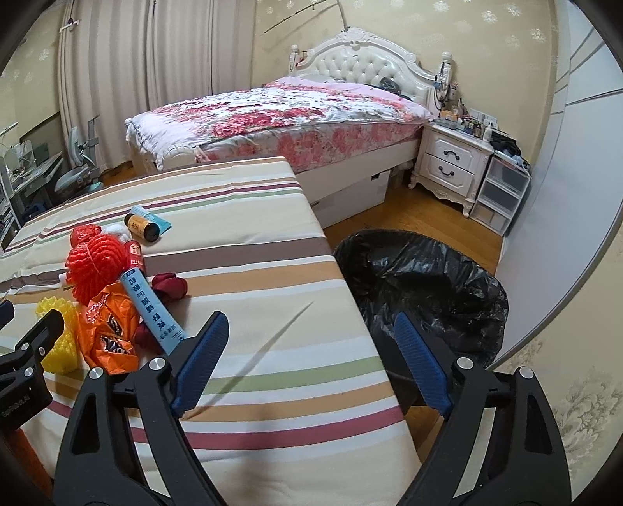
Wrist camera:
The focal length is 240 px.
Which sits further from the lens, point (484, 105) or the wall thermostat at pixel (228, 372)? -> no wall thermostat in view
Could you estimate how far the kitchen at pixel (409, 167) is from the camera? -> no kitchen in view
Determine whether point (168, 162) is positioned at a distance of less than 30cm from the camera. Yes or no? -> no
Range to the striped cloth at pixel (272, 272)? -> 21.3cm
